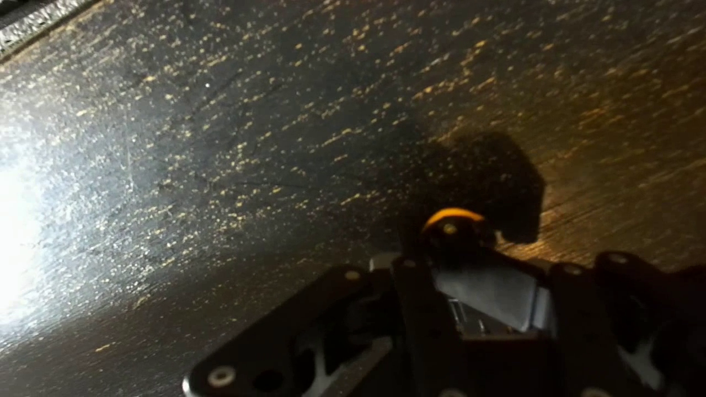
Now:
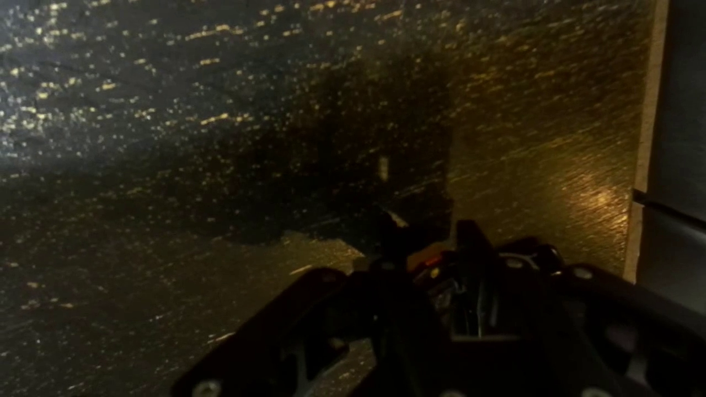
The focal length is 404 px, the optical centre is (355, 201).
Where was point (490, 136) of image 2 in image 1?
[619, 166]
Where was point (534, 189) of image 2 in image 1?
[694, 212]
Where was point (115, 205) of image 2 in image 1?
[290, 273]
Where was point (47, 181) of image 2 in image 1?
[247, 261]
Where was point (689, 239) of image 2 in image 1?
out of view
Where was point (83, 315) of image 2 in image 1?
hidden
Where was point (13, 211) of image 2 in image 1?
[230, 283]
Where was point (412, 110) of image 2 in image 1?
[523, 158]
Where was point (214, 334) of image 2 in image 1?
hidden
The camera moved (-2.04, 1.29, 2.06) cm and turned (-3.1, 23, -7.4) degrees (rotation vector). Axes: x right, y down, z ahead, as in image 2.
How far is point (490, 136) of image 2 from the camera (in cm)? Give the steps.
In image 1: (619, 166)
Lens distortion: small
Without the rotation = (619, 166) rotated by (3.1, -23, 7.4) degrees = (431, 170)
Shift in x = 431 - 490 = -59 px
Pixels from centre = 431 - 355 = 76 px
Depth = (focal length * move right - pixels from centre * move ahead) / shift = (404 * (-2.04) - 76 * 2.06) / (-59) = (-824.16 - 156.56) / (-59) = -980.72 / (-59) = 16.6 cm
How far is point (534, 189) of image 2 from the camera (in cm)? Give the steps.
In image 1: (694, 212)
Lens distortion: small
Without the rotation = (694, 212) rotated by (3.1, -23, 7.4) degrees = (477, 216)
Shift in x = 477 - 534 = -57 px
Pixels from centre = 477 - 355 = 122 px
Depth = (focal length * move right - pixels from centre * move ahead) / shift = (404 * (-2.04) - 122 * 2.06) / (-57) = (-824.16 - 251.32) / (-57) = -1075.48 / (-57) = 18.9 cm
